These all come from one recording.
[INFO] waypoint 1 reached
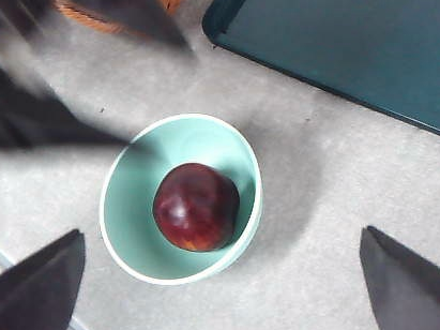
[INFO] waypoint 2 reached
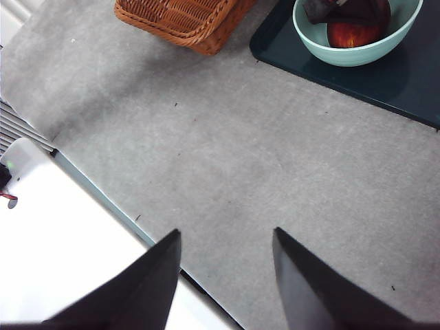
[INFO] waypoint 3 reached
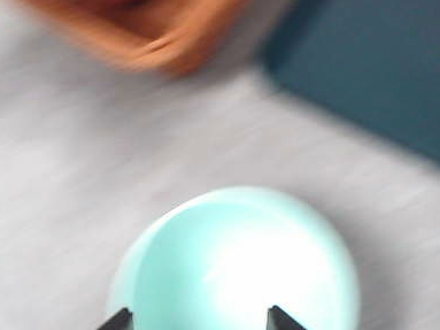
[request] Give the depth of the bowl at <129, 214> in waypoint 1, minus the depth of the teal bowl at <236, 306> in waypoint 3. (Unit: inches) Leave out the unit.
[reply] 2.7
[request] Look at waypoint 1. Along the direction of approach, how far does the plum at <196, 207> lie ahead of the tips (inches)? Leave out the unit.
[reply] 7.0
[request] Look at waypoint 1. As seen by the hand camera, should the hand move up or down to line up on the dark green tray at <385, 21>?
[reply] up
